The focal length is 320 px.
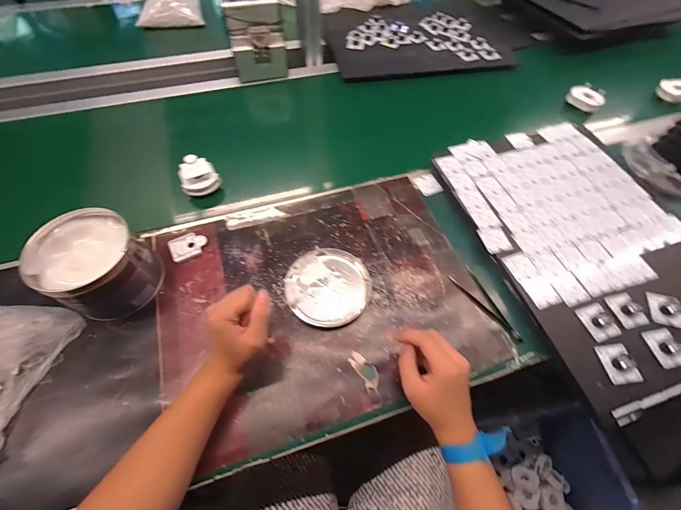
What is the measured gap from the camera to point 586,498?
870mm

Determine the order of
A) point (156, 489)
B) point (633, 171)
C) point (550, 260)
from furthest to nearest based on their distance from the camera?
point (633, 171) > point (550, 260) > point (156, 489)

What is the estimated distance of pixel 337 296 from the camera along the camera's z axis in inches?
19.35

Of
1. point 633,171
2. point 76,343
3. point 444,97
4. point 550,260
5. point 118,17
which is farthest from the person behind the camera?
point 118,17

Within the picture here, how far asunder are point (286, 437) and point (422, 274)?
0.306m

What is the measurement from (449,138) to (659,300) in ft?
1.975

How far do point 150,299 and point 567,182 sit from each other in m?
0.754

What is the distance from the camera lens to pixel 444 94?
838 mm

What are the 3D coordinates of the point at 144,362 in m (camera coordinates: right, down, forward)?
(-0.272, 0.149, 0.439)

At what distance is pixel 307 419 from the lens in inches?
15.86

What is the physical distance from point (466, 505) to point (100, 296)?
0.512m

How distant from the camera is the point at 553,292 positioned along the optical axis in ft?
1.559

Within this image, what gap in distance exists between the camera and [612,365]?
1.363 ft

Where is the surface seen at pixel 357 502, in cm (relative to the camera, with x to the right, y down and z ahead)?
(3.0, 42.5, 54.1)

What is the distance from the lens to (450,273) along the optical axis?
517mm

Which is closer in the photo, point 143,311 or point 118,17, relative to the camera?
point 143,311

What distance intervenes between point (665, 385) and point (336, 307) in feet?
1.460

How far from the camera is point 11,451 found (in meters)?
0.389

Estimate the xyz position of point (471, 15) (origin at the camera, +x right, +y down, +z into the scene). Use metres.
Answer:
(0.407, -0.743, 0.980)

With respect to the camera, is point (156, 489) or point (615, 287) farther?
point (615, 287)

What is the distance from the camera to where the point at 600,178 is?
1.978 feet

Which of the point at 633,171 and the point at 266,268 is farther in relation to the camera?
the point at 633,171

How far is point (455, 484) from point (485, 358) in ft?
0.527
